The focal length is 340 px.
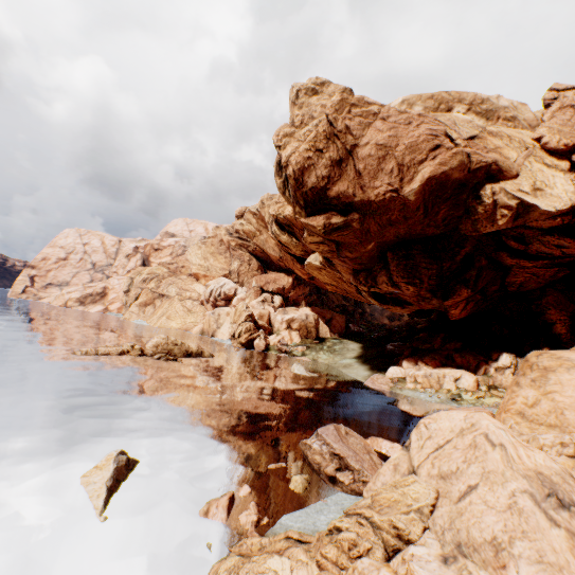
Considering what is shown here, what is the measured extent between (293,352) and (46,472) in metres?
49.8

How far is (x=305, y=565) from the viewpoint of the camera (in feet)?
25.7

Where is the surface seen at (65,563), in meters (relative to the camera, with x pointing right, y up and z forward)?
(-6.32, -7.86, 9.38)

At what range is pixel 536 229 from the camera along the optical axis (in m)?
37.0

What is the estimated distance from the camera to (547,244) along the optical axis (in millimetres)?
36753

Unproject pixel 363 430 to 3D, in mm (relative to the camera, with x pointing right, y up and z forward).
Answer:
(5662, -10647, 25282)

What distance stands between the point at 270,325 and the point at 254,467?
172 ft

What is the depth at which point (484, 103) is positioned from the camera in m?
45.5

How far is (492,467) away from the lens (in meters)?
7.42

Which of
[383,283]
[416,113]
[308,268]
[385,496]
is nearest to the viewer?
[385,496]

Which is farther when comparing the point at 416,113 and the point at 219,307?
the point at 219,307

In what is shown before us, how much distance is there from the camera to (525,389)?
36.6 feet

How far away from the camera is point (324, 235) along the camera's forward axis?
130 feet

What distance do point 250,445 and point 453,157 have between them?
31.8 m

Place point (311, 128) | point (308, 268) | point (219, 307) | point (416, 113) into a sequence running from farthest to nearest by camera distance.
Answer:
point (219, 307), point (308, 268), point (311, 128), point (416, 113)

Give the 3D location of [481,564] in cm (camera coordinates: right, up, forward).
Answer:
(373, -535, 658)

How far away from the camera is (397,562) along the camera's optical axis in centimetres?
708

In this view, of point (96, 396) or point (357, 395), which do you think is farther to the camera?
point (357, 395)

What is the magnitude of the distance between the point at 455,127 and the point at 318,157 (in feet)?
51.6

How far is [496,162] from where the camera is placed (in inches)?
1385

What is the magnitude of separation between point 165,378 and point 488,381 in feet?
126

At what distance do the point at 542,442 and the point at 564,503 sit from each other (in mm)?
3503

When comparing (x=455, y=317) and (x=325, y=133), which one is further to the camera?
(x=455, y=317)
